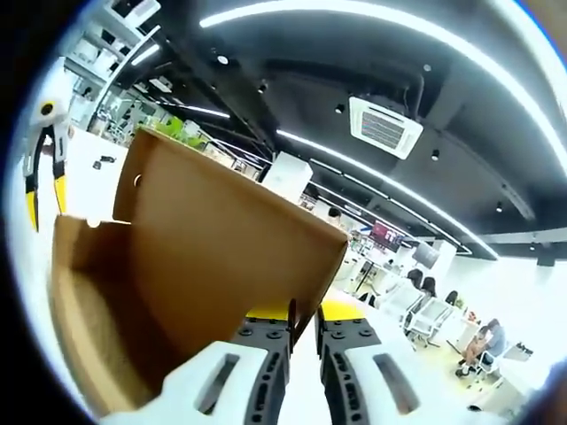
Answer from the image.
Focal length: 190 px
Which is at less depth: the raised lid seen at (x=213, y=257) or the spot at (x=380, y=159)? The raised lid seen at (x=213, y=257).
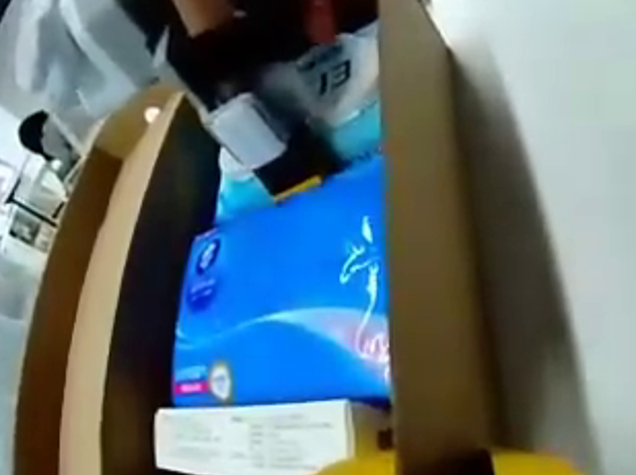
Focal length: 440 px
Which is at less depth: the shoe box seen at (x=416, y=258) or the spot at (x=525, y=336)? The shoe box seen at (x=416, y=258).
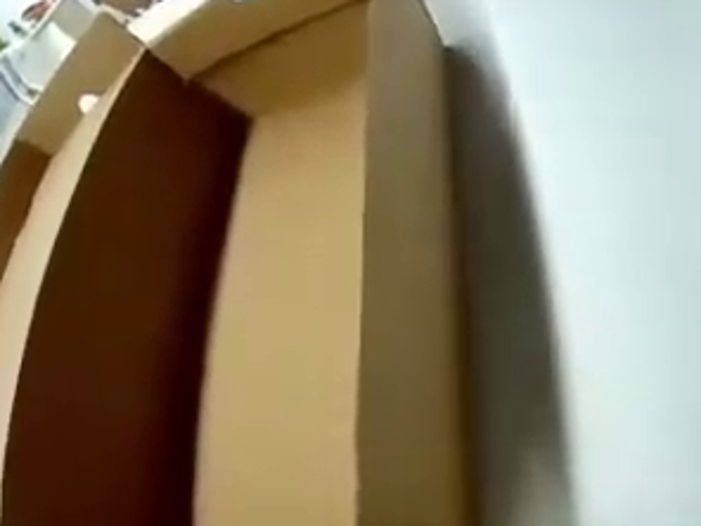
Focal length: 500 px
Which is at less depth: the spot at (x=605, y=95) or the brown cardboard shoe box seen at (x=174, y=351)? The spot at (x=605, y=95).
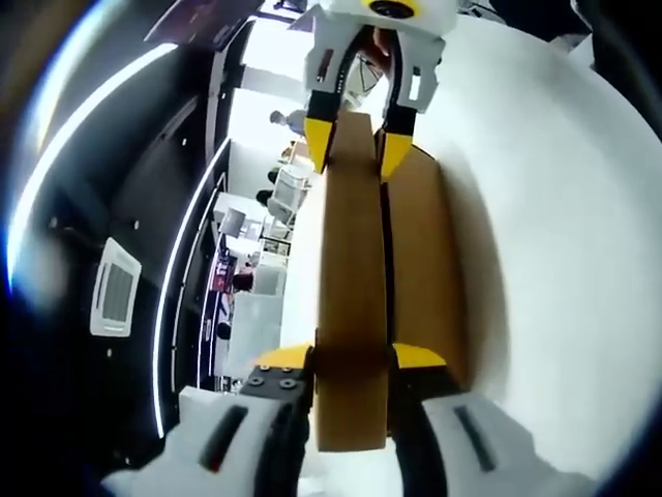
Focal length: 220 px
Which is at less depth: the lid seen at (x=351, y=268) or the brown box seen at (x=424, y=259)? The lid.
